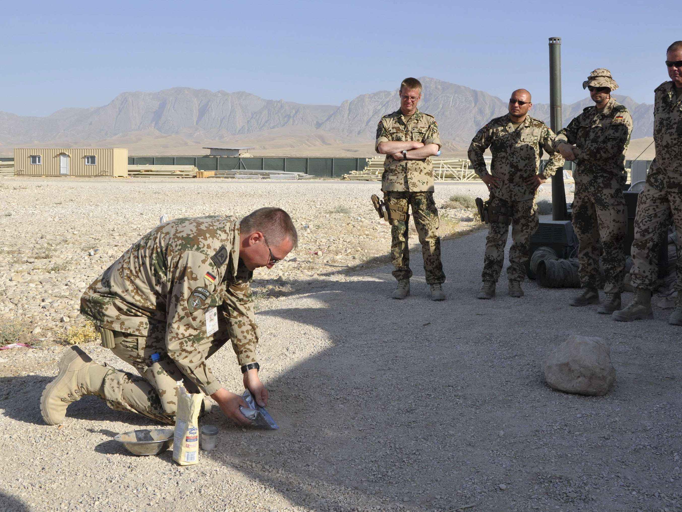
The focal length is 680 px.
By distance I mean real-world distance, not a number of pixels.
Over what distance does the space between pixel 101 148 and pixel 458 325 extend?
37.3 meters

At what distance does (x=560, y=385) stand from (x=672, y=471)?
1068 mm

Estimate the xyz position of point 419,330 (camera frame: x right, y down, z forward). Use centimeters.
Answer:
(67, 64, 582)

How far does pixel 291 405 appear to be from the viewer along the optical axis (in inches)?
168

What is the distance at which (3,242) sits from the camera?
11.6 meters

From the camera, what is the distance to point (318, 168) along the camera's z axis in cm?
4617

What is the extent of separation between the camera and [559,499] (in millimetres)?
2998

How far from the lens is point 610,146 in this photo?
604cm

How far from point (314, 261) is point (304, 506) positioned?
7.80m

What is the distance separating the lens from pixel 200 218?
3.70m

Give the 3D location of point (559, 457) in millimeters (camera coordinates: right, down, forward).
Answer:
(1098, 1013, 3395)

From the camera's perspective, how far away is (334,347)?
215 inches

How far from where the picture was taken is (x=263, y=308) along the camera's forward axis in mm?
7179

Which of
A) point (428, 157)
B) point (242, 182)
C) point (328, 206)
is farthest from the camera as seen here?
point (242, 182)

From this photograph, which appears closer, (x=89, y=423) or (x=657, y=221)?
(x=89, y=423)

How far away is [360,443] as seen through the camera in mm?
3678

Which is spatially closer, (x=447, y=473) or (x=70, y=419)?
(x=447, y=473)

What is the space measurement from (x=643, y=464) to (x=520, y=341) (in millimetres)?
2065

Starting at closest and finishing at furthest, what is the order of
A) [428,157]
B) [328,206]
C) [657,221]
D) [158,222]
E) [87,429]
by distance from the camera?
[87,429], [657,221], [428,157], [158,222], [328,206]

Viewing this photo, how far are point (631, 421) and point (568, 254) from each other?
4.57 metres

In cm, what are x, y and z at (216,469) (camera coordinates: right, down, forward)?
(-62, 106, 339)

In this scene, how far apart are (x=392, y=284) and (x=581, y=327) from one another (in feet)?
9.36
